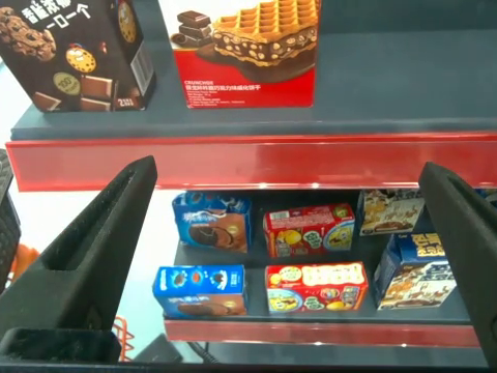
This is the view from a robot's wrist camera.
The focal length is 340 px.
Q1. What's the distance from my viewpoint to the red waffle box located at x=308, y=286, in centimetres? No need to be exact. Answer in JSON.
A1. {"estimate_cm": 49}

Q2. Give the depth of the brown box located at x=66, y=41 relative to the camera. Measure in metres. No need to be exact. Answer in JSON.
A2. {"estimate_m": 0.22}

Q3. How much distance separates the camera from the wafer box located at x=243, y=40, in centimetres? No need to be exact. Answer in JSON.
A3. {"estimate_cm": 22}

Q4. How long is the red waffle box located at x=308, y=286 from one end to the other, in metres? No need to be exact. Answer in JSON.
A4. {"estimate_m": 0.15}

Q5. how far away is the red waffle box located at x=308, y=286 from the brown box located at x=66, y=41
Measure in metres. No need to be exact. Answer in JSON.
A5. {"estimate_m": 0.41}

